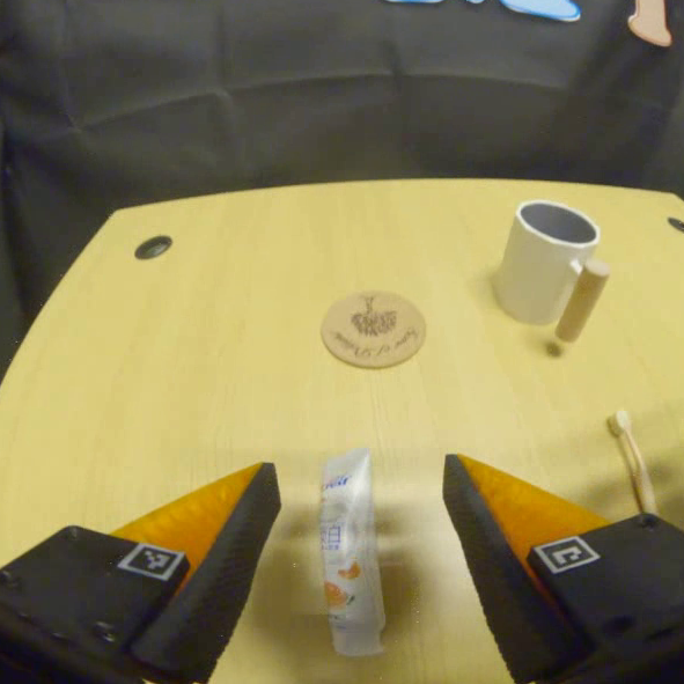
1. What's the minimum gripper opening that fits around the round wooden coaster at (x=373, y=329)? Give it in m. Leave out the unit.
0.094
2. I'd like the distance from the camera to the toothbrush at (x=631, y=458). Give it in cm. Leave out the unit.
21.7
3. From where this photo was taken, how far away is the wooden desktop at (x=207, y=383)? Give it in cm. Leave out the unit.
29.6
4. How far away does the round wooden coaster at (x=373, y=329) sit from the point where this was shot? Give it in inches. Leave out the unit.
13.1
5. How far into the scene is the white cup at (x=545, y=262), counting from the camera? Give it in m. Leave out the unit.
0.288
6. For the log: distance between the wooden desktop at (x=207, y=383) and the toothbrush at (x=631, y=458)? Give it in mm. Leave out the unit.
374
